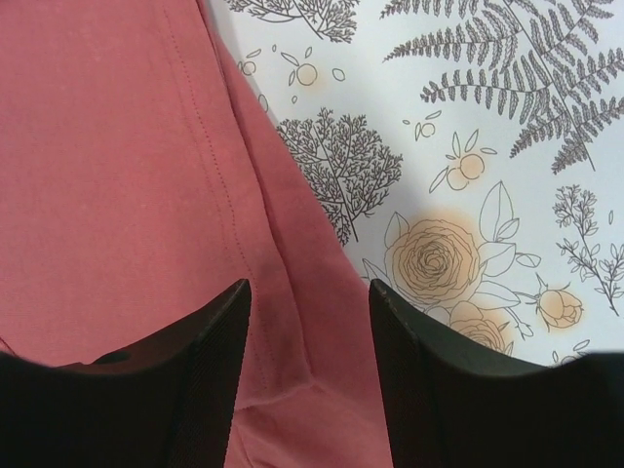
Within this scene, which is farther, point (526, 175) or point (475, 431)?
point (526, 175)

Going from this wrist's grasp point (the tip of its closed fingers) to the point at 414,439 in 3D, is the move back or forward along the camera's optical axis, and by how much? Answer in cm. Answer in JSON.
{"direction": "back", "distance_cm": 6.7}

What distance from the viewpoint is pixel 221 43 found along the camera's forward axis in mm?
161

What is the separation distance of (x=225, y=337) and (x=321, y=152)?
0.094m

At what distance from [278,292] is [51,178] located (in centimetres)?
11.8

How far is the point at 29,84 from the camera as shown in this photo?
17.1cm

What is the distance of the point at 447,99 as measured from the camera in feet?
0.530

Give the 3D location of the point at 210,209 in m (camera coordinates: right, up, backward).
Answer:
(-0.044, 0.013, -0.166)

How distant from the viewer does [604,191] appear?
0.522 feet

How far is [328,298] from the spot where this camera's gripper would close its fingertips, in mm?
17

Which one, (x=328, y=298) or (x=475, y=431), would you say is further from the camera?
(x=328, y=298)

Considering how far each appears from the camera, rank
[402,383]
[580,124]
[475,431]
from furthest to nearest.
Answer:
[580,124]
[402,383]
[475,431]

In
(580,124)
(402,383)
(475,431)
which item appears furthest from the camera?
(580,124)

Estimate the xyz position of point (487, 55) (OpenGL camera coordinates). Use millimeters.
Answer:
(74, 77, -159)

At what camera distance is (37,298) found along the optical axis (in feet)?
0.590

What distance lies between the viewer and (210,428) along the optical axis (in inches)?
3.60

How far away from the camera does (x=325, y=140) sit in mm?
167

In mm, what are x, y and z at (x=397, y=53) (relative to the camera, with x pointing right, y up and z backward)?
(36, 79, -162)

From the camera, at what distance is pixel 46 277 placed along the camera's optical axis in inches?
7.04

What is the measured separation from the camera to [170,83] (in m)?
0.160

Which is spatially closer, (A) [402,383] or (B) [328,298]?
(A) [402,383]

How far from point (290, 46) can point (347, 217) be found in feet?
0.258

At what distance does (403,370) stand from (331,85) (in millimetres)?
123

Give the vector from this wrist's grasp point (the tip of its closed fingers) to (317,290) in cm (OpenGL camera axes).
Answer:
(0.4, -0.3, -1.4)

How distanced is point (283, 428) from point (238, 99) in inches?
5.61

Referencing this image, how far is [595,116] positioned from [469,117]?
0.168 feet

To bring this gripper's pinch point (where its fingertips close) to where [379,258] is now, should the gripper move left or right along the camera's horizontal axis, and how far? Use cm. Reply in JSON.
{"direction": "right", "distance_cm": 3.1}
